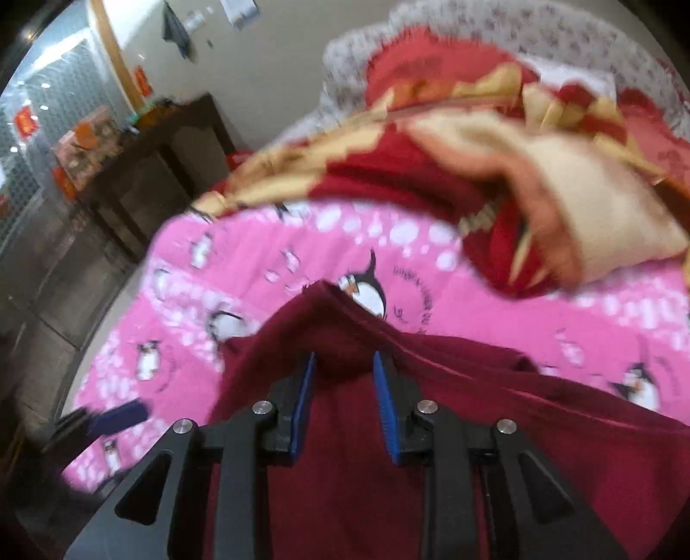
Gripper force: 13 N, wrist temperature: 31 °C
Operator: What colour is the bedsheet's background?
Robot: The bedsheet's background is pink.
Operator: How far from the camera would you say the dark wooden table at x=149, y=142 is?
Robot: About 0.945 meters
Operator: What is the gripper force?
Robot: 13 N
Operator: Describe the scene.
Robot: A bed with a printed sheet fills most of the view, with a dark red cloth in front of the gripper and a bunched patterned blanket behind it. A dark table stands against the wall on the left, near a metal mesh door or screen. The gripper's black jaws with blue tips reach in from the bottom.
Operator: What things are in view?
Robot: Bed, red cloth, patterned blanket, pillows, dark table, gripper jaws
